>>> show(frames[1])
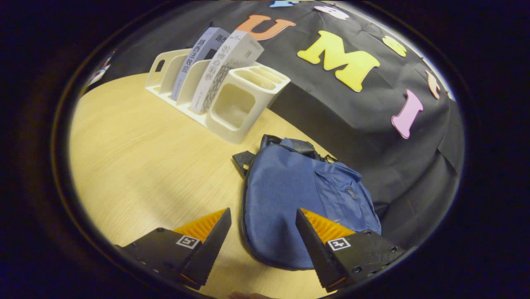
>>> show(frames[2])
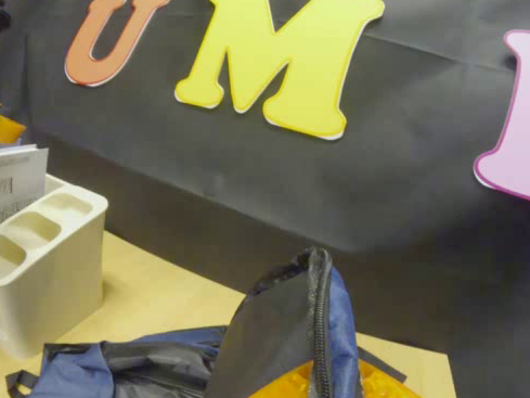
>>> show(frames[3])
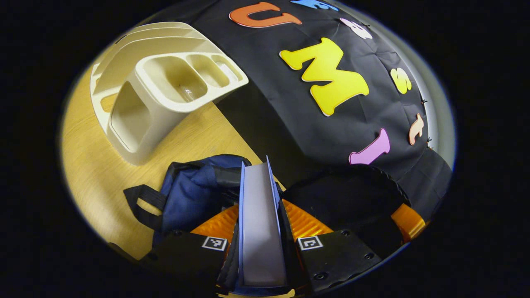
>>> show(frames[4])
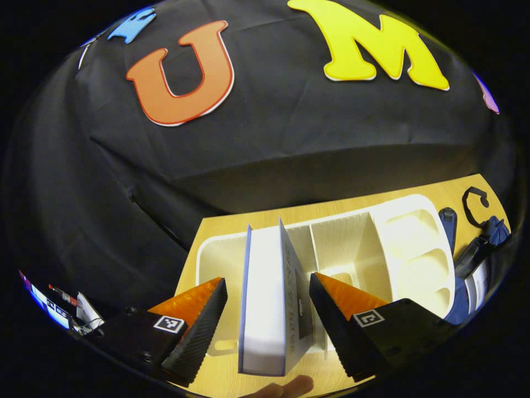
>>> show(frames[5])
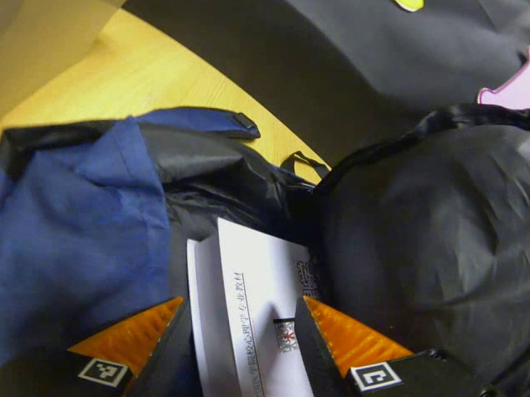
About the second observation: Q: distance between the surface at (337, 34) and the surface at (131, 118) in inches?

18.0 inches

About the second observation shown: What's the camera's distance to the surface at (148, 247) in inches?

29.6 inches

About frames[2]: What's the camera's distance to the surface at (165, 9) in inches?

26.7 inches

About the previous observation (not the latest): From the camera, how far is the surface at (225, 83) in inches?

10.5 inches

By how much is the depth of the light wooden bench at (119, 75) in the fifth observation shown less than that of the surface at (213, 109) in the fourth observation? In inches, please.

3.8 inches

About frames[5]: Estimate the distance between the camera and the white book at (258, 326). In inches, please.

5.0 inches

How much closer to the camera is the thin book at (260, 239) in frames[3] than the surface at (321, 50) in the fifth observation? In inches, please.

10.6 inches

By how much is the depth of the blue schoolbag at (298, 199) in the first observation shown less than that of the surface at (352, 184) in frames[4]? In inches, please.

6.8 inches

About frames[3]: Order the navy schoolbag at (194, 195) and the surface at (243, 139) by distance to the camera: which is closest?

The navy schoolbag at (194, 195)

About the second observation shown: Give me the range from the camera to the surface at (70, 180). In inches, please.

32.3 inches

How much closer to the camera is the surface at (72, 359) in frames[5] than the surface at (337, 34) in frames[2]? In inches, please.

18.7 inches

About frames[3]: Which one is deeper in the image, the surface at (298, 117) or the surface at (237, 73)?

The surface at (298, 117)

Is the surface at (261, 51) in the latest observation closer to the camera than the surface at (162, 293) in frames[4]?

Yes

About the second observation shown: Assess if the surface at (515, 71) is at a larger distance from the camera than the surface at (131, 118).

No

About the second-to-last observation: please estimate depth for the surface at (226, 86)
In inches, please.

10.7 inches

